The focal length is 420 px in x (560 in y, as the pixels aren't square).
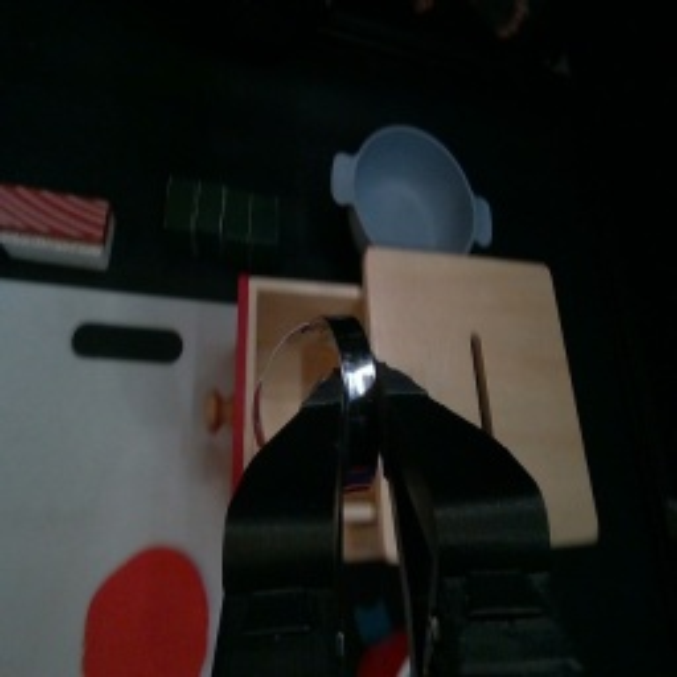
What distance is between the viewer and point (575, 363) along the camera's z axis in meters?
0.488

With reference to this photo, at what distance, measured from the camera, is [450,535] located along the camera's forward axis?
0.231 ft

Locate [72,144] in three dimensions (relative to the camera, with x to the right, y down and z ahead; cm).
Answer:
(-25.4, -14.1, 39.6)

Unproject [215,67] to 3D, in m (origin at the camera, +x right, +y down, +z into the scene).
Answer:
(-0.136, -0.230, 0.464)

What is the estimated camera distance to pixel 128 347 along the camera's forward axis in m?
0.356

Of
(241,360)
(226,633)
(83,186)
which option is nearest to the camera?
(226,633)

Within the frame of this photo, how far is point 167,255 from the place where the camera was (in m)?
0.389

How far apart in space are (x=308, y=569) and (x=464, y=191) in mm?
417

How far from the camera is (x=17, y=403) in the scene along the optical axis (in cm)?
32.3

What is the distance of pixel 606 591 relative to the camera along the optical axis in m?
0.425

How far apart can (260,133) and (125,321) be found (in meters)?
0.209

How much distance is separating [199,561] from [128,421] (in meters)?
0.104

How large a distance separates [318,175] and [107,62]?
0.782 ft

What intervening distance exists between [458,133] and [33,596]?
56.2 cm

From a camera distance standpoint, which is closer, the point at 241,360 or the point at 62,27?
the point at 241,360

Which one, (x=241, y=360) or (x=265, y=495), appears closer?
(x=265, y=495)

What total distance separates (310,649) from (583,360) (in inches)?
20.66

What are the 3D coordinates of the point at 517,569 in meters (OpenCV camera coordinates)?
(0.031, 0.030, 0.071)

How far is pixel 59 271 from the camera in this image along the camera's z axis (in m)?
0.360

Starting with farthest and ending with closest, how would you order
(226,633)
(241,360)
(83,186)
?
(83,186)
(241,360)
(226,633)

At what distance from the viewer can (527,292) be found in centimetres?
32.9

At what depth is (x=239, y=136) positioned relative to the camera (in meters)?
0.445

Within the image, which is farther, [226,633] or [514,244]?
[514,244]
